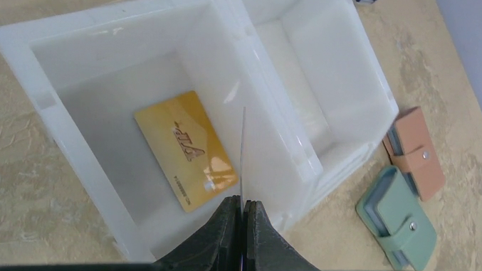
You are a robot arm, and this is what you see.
- How broad is the orange-yellow credit card?
[1] 3.5 centimeters
[2] 5.2 centimeters
- [2] 5.2 centimeters
- Figure out the length of the orange-yellow credit card.
[1] 5.1 centimeters
[2] 8.4 centimeters
[3] 1.8 centimeters
[4] 3.1 centimeters
- [2] 8.4 centimeters
- what is distance of the white plastic two-compartment tray @ (280, 60) to the camera
[1] 30.7 centimeters
[2] 19.3 centimeters
- [1] 30.7 centimeters
- What is the direct line distance between the white plastic two-compartment tray @ (280, 60) and the orange-yellow credit card @ (173, 121)?
[1] 13.0 centimeters
[2] 6.5 centimeters
[3] 51.7 centimeters
[4] 25.9 centimeters
- [1] 13.0 centimeters
